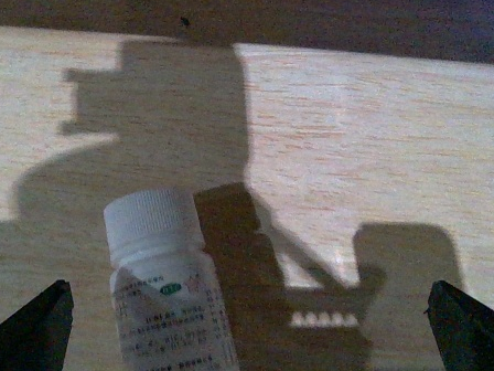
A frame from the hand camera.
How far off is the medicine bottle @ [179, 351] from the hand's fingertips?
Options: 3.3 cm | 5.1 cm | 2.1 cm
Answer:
2.1 cm
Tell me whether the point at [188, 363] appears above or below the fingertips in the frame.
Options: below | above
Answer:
below
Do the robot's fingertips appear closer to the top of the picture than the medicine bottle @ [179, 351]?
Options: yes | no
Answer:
yes
